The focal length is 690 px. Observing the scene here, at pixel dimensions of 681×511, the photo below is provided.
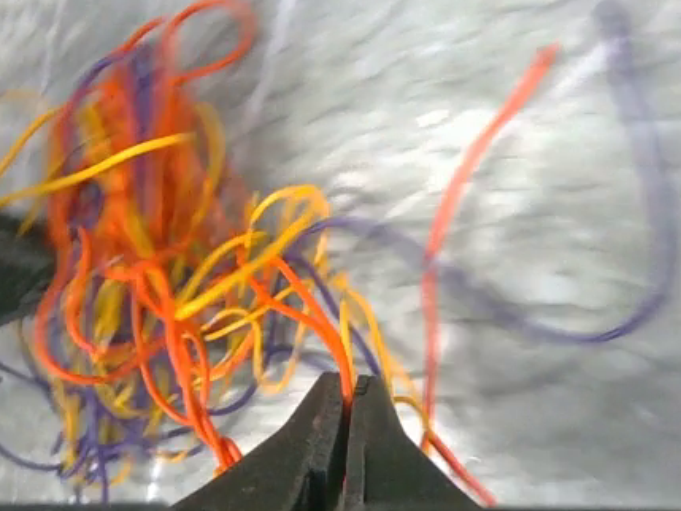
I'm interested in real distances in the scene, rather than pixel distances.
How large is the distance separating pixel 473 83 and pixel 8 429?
0.634ft

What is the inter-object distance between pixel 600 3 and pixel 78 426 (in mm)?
194

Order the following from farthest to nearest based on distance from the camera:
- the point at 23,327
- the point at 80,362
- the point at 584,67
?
the point at 23,327, the point at 80,362, the point at 584,67

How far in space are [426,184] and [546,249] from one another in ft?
0.11

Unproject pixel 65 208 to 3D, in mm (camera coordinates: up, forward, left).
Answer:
(12, 190, 73)

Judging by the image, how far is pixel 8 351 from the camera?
0.24m

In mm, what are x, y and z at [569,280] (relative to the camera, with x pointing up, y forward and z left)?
(-6, 164, -55)

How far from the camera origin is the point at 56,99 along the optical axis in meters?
0.22

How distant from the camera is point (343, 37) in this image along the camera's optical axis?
0.600 feet

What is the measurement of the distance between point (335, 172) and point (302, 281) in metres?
0.03

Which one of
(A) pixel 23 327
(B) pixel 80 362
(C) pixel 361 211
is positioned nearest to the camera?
(C) pixel 361 211

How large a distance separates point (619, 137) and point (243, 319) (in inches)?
4.16

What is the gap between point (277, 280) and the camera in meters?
0.19

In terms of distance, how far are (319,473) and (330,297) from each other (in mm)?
102

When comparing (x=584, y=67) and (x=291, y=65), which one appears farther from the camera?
(x=291, y=65)

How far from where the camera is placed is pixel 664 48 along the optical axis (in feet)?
0.50

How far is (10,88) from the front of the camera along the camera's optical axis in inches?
9.00

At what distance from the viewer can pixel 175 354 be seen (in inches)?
7.13

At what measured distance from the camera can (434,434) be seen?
179 millimetres

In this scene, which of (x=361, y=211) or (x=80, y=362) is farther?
(x=80, y=362)

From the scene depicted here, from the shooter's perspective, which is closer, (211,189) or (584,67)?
(584,67)

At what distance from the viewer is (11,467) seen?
0.24 meters

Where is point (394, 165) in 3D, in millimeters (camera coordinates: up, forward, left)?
(23, 180, -14)
